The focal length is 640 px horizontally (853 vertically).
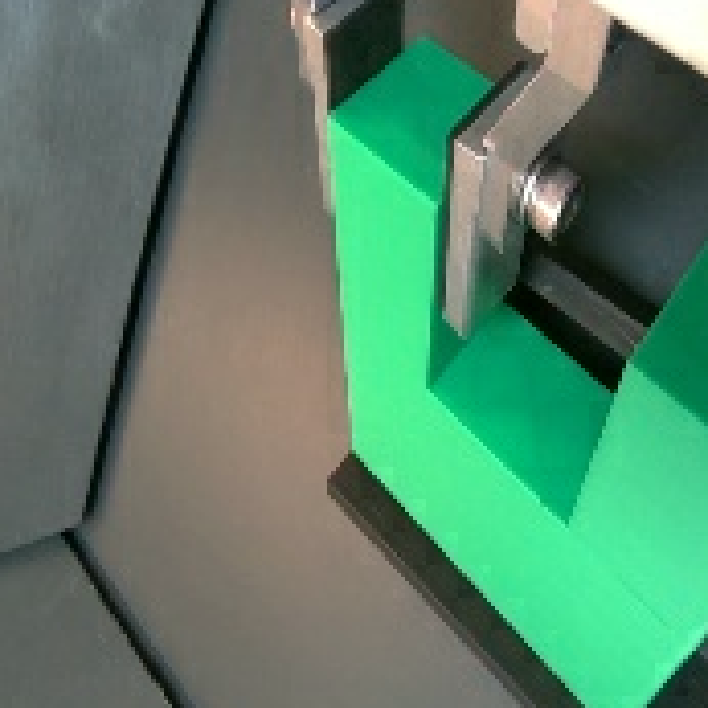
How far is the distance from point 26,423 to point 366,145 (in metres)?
0.266

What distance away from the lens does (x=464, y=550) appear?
0.180 metres

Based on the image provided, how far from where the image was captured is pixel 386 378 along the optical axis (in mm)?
164

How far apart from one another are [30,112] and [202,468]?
0.140 m

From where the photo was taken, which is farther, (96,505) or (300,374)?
(96,505)

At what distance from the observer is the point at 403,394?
0.529 ft

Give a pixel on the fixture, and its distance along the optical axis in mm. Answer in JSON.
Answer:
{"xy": [489, 632], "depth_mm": 182}

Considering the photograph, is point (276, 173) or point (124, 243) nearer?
point (276, 173)

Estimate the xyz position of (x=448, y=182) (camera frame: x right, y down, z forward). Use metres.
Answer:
(0.018, -0.024, 0.120)

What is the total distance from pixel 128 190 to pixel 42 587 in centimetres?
17.3

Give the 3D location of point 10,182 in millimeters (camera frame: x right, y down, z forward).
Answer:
(-154, -58, 292)

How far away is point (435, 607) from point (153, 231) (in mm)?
201

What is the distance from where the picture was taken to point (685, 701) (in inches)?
6.63

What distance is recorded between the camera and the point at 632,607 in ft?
0.427

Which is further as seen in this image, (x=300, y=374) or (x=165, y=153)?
(x=165, y=153)

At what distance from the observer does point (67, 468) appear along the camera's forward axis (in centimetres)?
33.7

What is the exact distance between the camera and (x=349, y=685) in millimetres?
256

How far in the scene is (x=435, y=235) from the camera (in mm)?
124
